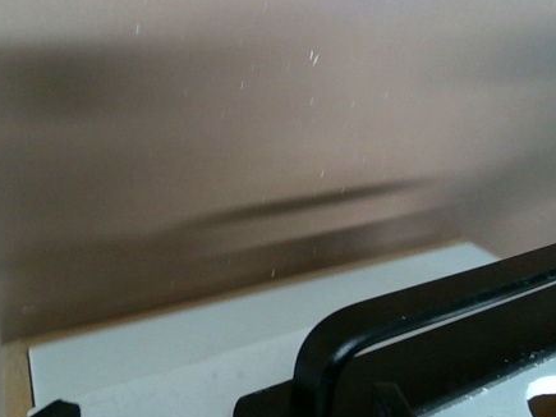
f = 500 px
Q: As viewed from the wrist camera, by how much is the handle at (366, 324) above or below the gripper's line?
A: 2 centimetres up
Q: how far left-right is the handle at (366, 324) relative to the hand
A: 5 centimetres to the right
